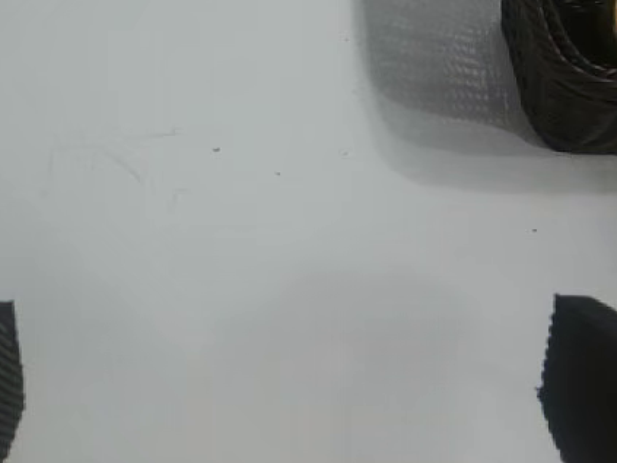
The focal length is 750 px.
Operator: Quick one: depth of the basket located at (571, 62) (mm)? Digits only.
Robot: 394
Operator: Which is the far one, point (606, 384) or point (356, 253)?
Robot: point (356, 253)
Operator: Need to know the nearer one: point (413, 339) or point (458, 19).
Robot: point (413, 339)
